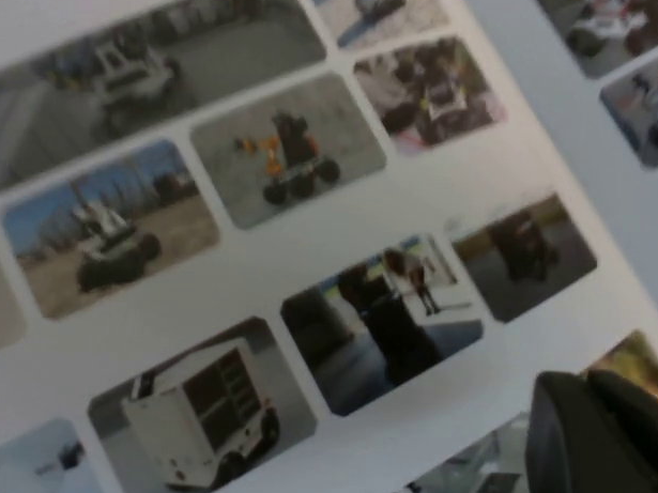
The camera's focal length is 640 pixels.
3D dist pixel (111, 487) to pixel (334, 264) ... 7.3 centimeters.
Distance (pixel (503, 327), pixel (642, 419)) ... 7.6 centimeters.
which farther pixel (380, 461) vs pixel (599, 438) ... Pixel (380, 461).
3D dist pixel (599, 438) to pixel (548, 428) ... 1.6 centimeters.
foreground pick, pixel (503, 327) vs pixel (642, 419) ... Pixel (642, 419).
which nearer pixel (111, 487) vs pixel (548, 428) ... Pixel (548, 428).
